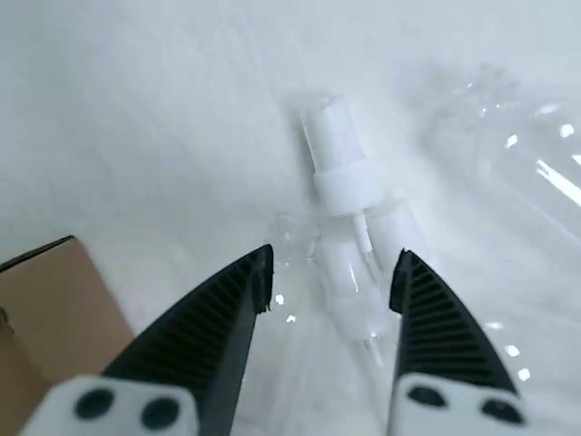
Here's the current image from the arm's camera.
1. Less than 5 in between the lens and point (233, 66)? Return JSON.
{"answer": false}
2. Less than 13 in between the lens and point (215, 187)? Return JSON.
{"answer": true}
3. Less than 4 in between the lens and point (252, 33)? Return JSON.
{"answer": false}
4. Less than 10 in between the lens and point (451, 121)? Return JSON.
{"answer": true}
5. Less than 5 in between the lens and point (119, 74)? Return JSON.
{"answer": false}
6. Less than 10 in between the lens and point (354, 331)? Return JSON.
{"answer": true}
